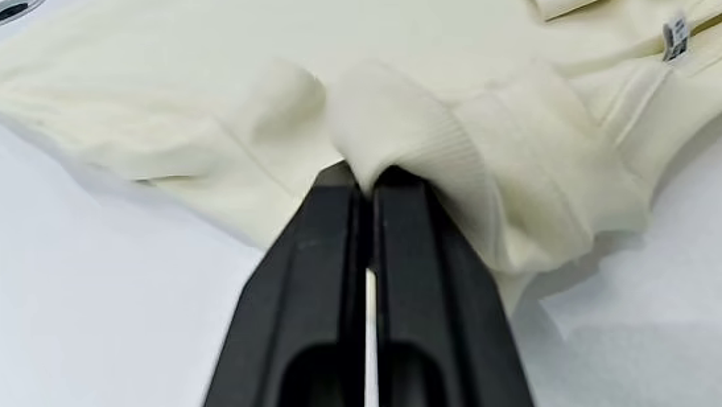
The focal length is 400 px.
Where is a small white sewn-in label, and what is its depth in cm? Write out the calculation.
Position in the image: (677, 32)
Edge pixels: (676, 16), (676, 57)
Span in the image = 57 - 16 = 41 px
True span: about 1.9 cm
Distance = focal length * true span / span in the image = 400 * 1.9 / 41 = 18.5 cm
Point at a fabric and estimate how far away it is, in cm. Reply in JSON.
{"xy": [471, 45], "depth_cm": 20.9}
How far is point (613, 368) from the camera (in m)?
0.108
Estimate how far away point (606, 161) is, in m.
0.115
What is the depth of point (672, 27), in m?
0.172
